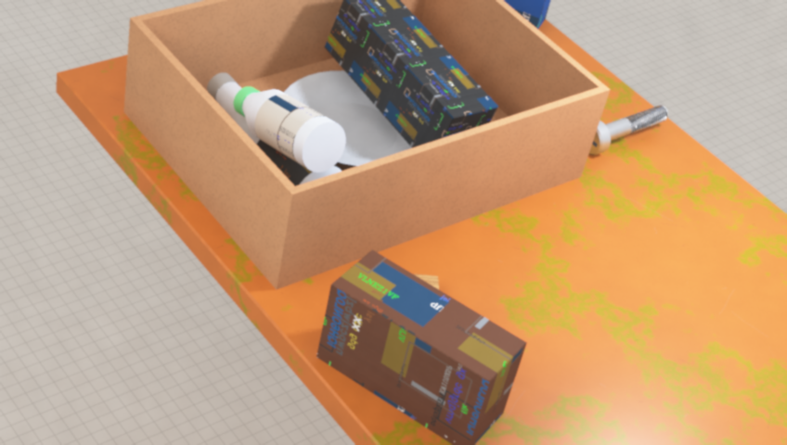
Work out how far the bolt seen at 626,127 is from the camera's viewpoint. A rough figure will do.

about 1.6 meters

I'd like to know which is nearer the camera: the spot at 235,51 or the spot at 294,254.

the spot at 294,254

Say the depth of the spot at 264,227. A rough figure will do.

about 1.4 meters

Guess how far the bottle seen at 291,127 is from the lens. A rough figure will do.

about 1.4 meters

